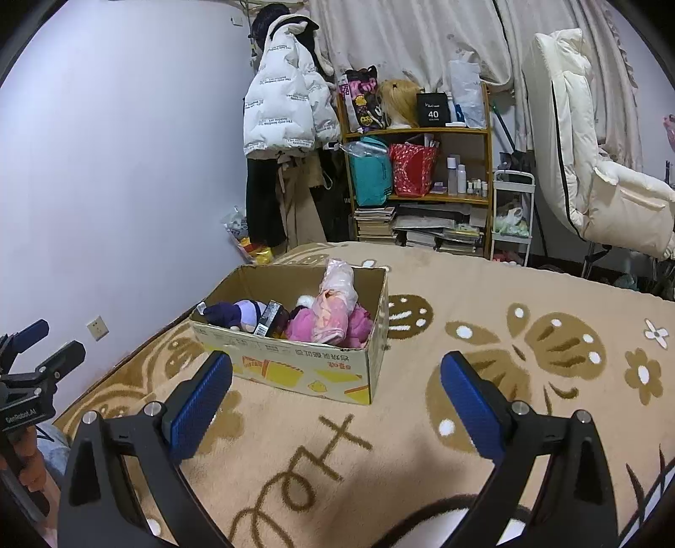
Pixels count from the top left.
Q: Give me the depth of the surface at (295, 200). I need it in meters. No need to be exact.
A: 1.27 m
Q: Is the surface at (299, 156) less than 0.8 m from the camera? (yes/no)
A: no
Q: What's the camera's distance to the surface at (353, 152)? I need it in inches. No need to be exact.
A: 43 in
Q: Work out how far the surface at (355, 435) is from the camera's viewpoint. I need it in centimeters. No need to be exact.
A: 26 cm
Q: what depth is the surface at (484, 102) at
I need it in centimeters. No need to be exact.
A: 78 cm
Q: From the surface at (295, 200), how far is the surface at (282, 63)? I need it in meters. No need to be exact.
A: 0.70 m
